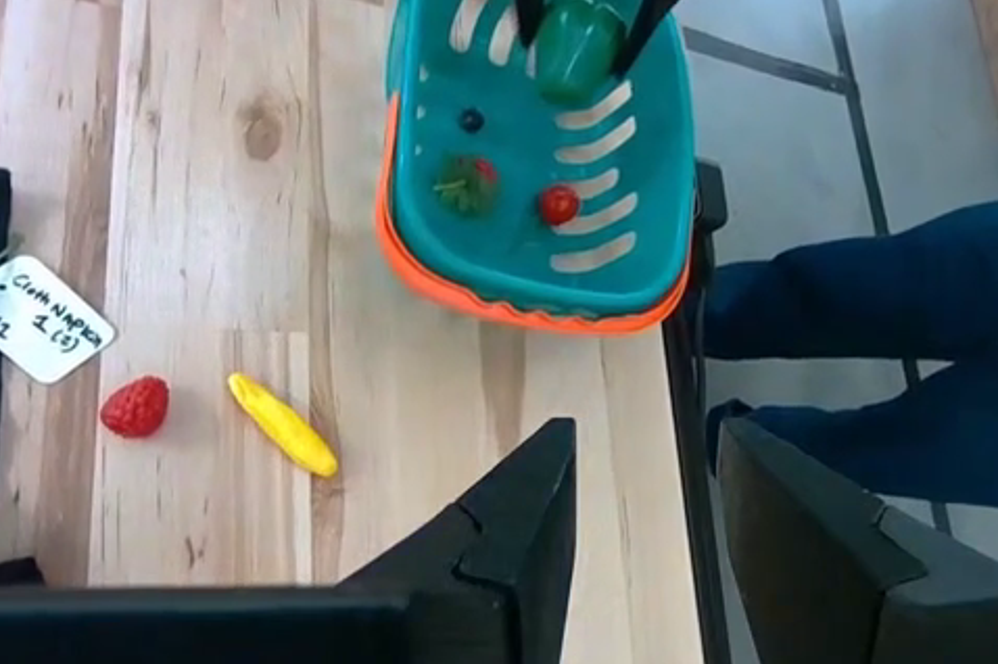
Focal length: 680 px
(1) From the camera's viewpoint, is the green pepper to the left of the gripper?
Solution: Yes
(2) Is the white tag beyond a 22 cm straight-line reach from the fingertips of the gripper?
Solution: Yes
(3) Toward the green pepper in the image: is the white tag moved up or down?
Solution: up
